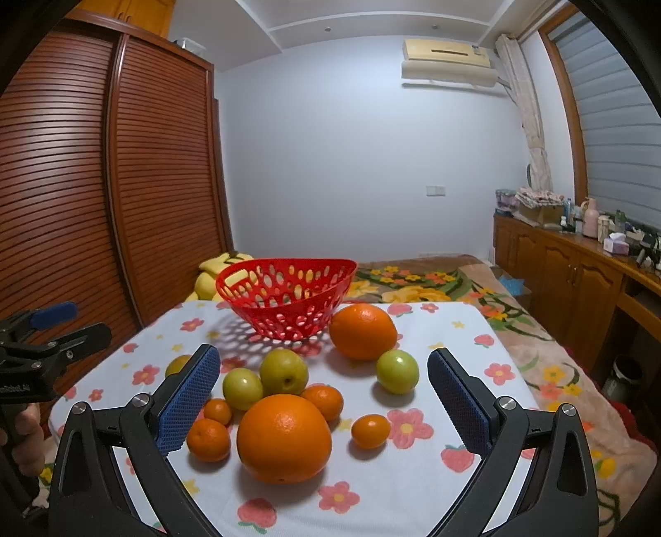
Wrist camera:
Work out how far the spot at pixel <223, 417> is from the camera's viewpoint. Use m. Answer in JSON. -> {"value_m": 0.226}
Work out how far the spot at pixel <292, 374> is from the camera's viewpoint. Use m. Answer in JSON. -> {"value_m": 0.260}
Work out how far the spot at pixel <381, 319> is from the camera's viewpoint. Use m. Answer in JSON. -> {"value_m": 0.313}
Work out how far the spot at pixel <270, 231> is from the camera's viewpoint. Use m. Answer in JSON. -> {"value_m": 2.371}
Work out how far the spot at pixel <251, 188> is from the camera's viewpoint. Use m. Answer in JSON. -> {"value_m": 2.254}
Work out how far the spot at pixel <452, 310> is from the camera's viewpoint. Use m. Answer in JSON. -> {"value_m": 0.431}
